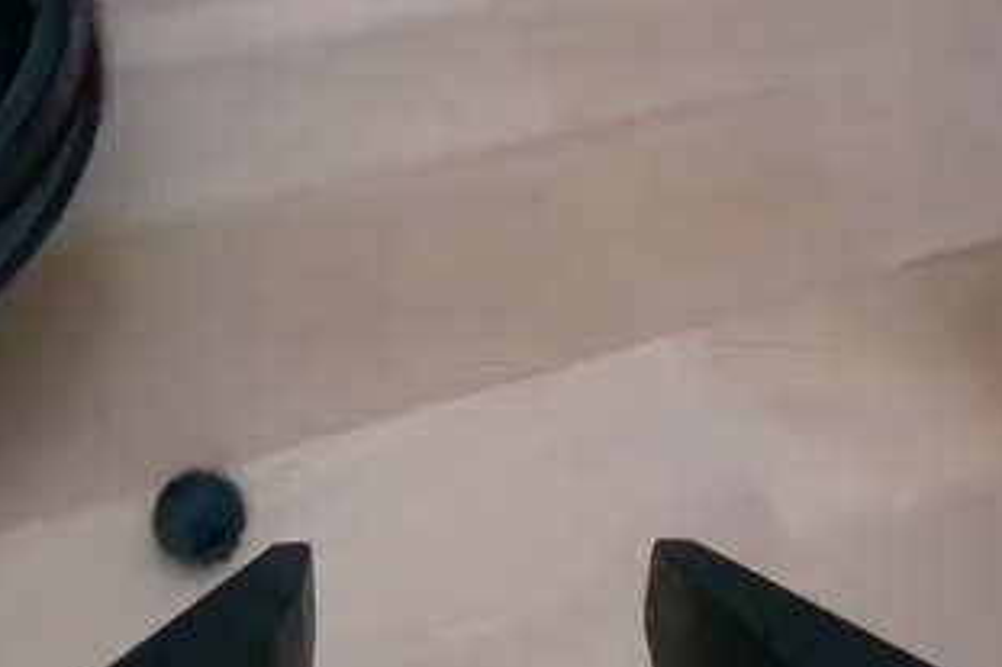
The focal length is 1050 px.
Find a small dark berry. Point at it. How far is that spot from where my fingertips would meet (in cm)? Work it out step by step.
Where the fingertips would meet: at (457, 589), depth ≈ 11.0 cm
Small dark berry: at (198, 513), depth ≈ 16.9 cm
Forward = object depth - fingertip depth = 16.9 - 11.0 = 5.9 cm
Right of the fingertips ≈ -3.6 cm
Down from the fingertips ≈ -0.2 cm
Total distance = √(forward² + right² + down²) = √(5.9² + (-3.6)² + (-0.2)²) = 6.9 cm
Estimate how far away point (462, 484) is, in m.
0.184
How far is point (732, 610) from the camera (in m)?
0.084
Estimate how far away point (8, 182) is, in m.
0.136
